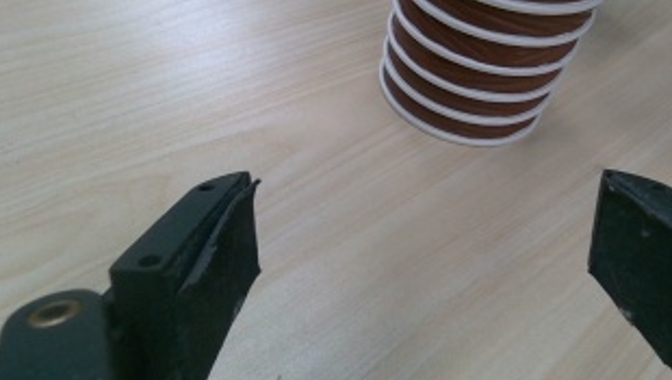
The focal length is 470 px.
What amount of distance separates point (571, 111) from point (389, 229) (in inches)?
5.18

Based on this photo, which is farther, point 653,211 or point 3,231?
point 3,231

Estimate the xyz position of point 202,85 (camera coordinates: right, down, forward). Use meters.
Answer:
(-0.064, -0.050, 0.231)

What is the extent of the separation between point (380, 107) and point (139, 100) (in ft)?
0.366

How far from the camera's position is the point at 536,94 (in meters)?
0.199

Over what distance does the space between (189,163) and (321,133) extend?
59mm

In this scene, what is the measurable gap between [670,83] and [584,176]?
0.116 m

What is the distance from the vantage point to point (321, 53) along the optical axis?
25.4 centimetres

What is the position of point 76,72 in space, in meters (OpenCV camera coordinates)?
(-0.121, -0.055, 0.229)

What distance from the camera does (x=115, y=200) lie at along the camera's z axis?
188mm

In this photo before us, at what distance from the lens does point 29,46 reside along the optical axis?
0.237 m

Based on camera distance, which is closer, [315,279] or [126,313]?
[126,313]

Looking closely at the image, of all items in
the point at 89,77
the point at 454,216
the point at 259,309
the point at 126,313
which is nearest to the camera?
the point at 126,313

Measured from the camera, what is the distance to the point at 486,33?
17.3 centimetres

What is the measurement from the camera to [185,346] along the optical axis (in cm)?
7.0

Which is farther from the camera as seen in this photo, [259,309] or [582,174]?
[582,174]

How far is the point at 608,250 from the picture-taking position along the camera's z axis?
0.089 metres

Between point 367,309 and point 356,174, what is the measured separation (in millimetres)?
61

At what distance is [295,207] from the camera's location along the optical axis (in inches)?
7.56

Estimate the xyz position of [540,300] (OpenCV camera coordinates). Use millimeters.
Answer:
(78, 42, 174)

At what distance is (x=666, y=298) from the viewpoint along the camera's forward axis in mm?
73

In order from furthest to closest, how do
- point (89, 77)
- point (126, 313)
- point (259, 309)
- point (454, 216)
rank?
point (89, 77), point (454, 216), point (259, 309), point (126, 313)

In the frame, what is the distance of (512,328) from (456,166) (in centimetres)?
7.7
